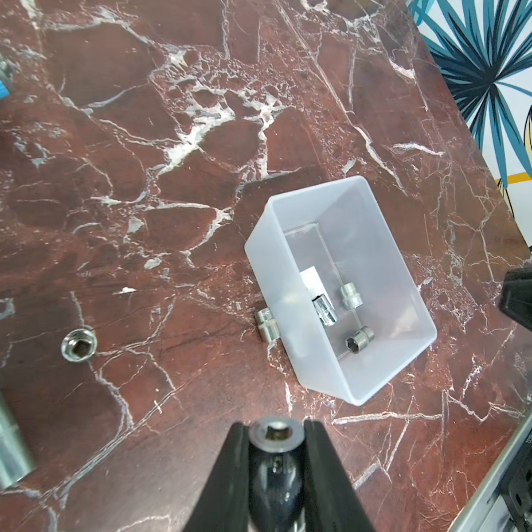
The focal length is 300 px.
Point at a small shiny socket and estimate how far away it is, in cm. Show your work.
Pixel: (79, 344)
Edges: (79, 329), (79, 361)
Apparent size = 361 - 329 = 32 px
Actual size: about 2.0 cm
Depth = focal length * actual size / apparent size = 300 * 2.0 / 32 = 18.8 cm
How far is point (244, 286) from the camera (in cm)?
26.0
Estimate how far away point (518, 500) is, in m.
0.324
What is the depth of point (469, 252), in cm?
44.2
